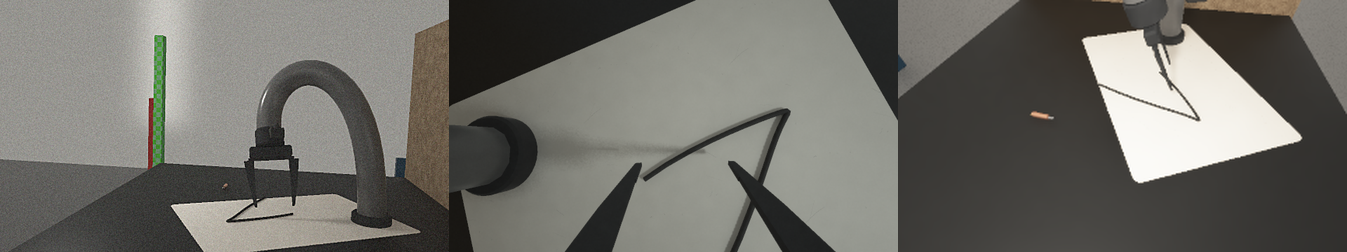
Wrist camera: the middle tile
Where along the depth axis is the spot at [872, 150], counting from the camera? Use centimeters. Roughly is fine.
17 centimeters

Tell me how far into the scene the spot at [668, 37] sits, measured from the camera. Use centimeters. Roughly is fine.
20 centimeters

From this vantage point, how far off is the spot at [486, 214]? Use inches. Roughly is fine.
8 inches

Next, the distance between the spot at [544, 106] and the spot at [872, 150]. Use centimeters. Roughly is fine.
37 centimeters

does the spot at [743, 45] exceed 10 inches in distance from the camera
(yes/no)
no

